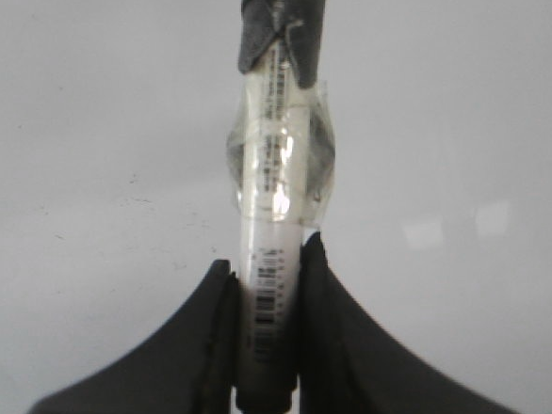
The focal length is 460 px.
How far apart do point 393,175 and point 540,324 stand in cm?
16.6

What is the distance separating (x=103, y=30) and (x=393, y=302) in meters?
0.238

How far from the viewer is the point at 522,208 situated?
0.282 m

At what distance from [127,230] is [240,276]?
188 mm

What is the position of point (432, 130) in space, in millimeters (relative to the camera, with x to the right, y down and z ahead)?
(85, -42, 253)

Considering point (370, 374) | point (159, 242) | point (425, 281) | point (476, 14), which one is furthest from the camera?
point (425, 281)

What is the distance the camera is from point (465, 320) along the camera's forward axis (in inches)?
12.81

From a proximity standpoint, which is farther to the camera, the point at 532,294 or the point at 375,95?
the point at 532,294

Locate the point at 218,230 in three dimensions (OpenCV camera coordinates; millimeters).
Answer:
(-35, 14, 280)

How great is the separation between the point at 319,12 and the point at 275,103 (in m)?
0.025

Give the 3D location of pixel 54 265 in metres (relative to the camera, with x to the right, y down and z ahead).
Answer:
(-0.137, 0.036, 0.288)

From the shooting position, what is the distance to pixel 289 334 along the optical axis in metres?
0.106

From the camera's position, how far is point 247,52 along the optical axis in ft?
0.346

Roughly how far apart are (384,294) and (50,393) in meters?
0.247

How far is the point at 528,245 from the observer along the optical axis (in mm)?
296

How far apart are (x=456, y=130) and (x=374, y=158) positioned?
1.80 inches

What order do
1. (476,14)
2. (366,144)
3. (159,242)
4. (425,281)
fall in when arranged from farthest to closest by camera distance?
1. (425,281)
2. (159,242)
3. (366,144)
4. (476,14)

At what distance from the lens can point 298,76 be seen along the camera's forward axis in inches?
4.15

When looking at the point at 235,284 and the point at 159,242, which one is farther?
the point at 159,242

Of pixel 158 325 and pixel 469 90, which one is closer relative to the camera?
pixel 469 90

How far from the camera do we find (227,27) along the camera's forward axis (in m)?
0.220

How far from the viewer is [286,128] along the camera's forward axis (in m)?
0.105

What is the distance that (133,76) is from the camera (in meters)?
0.230
